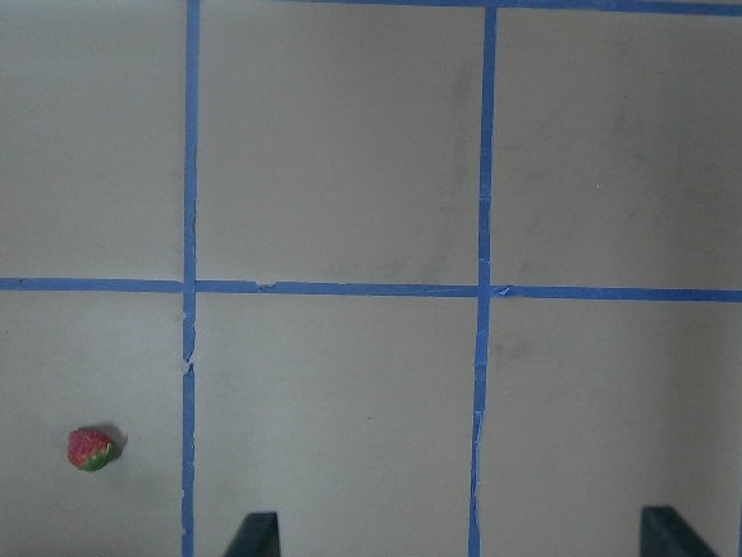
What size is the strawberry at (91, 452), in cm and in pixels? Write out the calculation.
True span ≈ 3.2 cm
Opposite edges: (91, 429), (91, 470)
Span in pixels = 470 − 429 = 41 px
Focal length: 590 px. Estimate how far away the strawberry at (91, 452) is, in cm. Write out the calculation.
Depth = focal length × true span / span in pixels = 590 × 3.2 / 41 = 46.0 cm
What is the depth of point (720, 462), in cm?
51.0
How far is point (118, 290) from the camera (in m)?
0.49
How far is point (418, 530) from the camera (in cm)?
50.5
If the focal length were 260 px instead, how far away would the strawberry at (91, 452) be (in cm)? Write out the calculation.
Depth = focal length × true span / span in pixels = 260 × 3.2 / 41 = 20.3 cm
